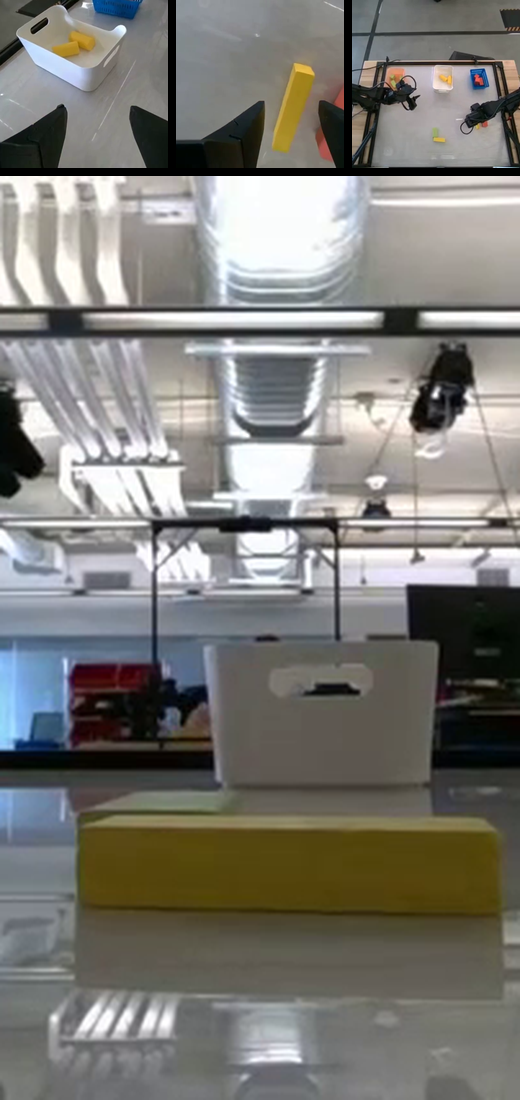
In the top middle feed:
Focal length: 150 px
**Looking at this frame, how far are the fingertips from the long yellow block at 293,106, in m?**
0.005 m

